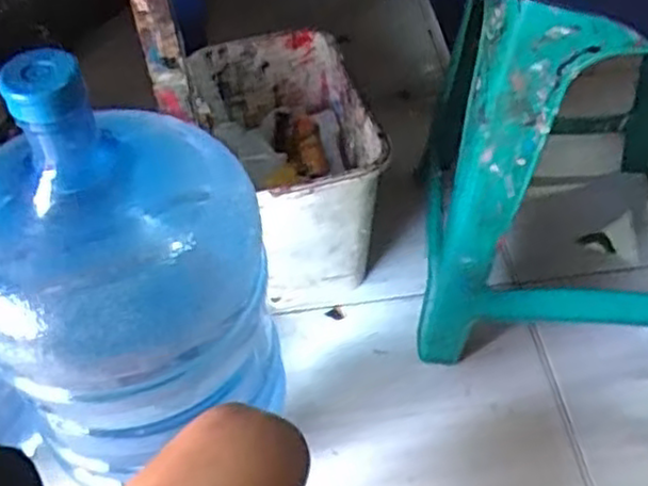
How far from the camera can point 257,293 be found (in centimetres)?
69.3

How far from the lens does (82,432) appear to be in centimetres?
67.5

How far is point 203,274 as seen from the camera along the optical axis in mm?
632

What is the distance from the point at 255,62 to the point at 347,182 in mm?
280

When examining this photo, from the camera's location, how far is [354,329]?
3.184ft

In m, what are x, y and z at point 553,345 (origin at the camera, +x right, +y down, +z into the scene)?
(0.278, 0.124, 0.917)

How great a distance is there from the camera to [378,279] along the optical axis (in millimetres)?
1018

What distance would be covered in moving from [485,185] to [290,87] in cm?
38.2

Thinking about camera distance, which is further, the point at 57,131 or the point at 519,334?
the point at 519,334

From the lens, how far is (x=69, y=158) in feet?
1.83

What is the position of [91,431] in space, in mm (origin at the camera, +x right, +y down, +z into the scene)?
(-203, 164, 666)

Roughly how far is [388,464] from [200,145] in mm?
407

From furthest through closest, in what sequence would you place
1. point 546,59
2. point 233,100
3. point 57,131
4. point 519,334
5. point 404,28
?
point 404,28, point 233,100, point 519,334, point 546,59, point 57,131

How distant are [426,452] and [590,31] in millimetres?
479

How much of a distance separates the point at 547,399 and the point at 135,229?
20.62 inches

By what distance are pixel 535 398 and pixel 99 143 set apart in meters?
0.57

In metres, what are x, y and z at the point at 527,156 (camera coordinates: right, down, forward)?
(0.188, -0.081, 0.703)

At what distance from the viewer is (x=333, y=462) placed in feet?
2.77

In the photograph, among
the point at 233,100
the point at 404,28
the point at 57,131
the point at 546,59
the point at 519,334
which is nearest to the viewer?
the point at 57,131

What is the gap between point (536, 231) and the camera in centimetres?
106.2

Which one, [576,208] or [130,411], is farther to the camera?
[576,208]

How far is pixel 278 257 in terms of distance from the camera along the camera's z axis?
89.2cm

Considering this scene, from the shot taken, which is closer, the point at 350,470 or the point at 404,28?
the point at 350,470
